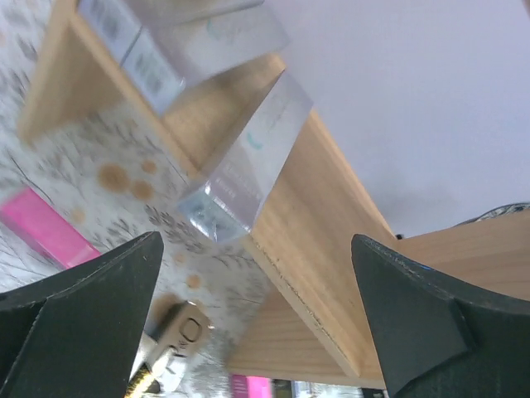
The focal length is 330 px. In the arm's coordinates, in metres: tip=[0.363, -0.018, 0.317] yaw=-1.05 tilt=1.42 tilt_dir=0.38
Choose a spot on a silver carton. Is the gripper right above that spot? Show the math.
Silver carton: at (224, 201)
Going straight down, the gripper lands at: (70, 314)
Offset right in the picture ≈ 0.010 m
Offset up in the picture ≈ 0.039 m
Picture right, in the arm's axes = (cos(yaw), sin(yaw)) = (cos(-1.05), sin(-1.05)) = (0.498, -0.867)
Picture up, in the arm's axes = (-sin(yaw), cos(yaw)) = (0.867, 0.498)
Move = offset right * picture right + offset up * picture up = 0.010 * (0.498, -0.867) + 0.039 * (0.867, 0.498) = (0.039, 0.011) m
New position = tip + move = (0.363, -0.018) + (0.039, 0.011) = (0.402, -0.007) m
Length of the move = sqrt(0.039^2 + 0.011^2) = 0.041 m
Lined up (within 0.02 m)? 0.041 >= 0.02, so no
